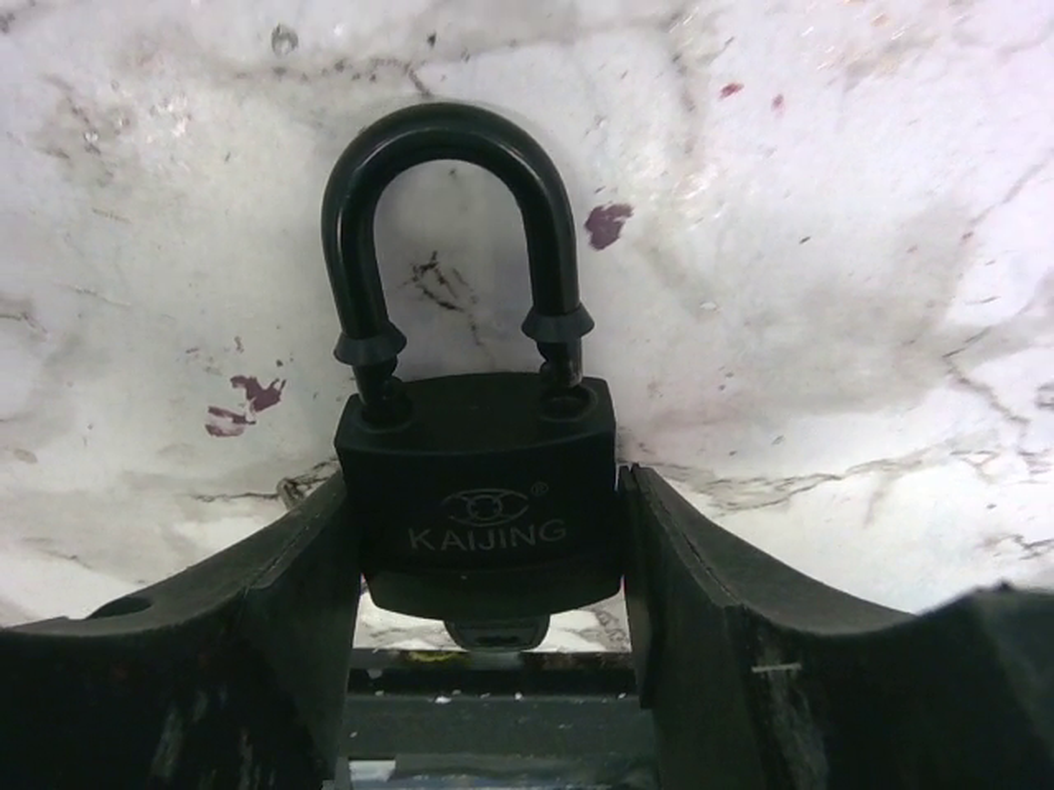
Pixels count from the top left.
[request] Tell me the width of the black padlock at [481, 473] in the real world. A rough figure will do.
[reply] 4 centimeters
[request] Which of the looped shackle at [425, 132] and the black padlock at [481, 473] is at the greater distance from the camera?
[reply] The black padlock
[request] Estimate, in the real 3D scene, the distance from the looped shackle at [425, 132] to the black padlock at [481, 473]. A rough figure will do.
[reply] 6 centimeters
